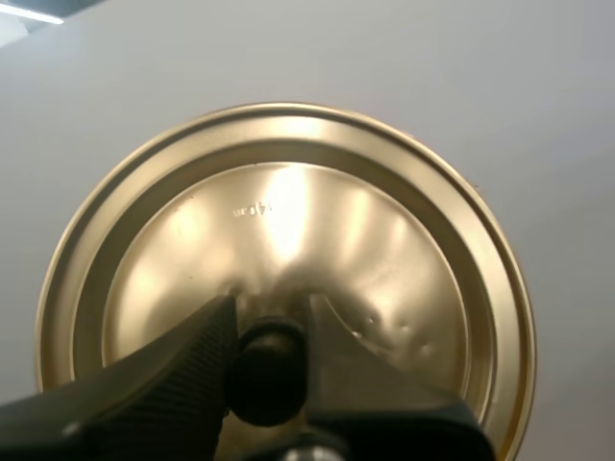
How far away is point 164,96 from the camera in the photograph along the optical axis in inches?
12.78

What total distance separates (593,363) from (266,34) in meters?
0.509

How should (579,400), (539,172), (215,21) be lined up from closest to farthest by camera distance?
(215,21)
(539,172)
(579,400)

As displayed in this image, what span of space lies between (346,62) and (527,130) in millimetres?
173

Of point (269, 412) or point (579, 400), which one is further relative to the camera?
point (579, 400)

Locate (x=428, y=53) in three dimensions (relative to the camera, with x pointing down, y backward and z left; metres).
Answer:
(-0.150, -0.315, -0.097)

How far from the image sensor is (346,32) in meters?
0.310

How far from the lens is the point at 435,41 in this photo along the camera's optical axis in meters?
0.312

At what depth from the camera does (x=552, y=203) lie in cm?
35.9

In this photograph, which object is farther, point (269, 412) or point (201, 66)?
point (201, 66)

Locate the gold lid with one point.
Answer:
(289, 212)

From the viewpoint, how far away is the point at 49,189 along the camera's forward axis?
1.122 ft

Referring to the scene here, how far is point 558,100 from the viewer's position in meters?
0.325

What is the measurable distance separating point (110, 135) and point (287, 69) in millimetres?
170

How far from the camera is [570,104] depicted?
32.6 cm

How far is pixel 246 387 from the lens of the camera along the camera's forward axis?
0.113 meters

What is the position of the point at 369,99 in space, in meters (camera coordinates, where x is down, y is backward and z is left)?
(-0.113, -0.325, -0.048)

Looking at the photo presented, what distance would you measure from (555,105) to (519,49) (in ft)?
0.196
